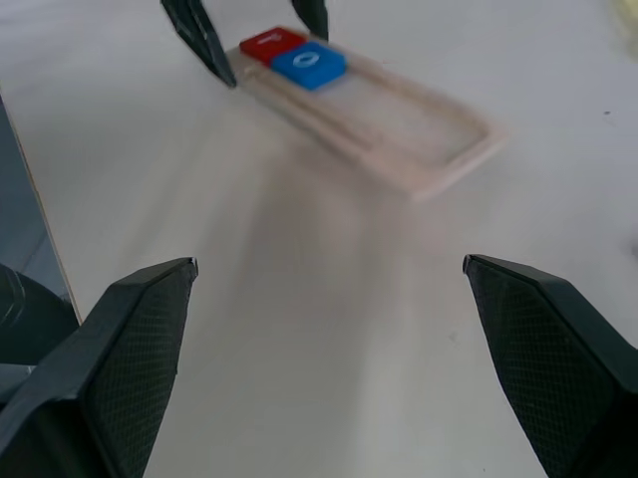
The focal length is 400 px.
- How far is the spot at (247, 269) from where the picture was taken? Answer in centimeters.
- 20.7 cm or so.
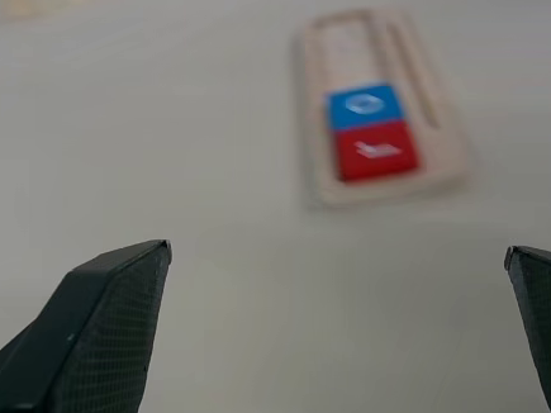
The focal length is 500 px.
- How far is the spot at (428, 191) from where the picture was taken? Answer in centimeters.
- 19.6 cm or so.
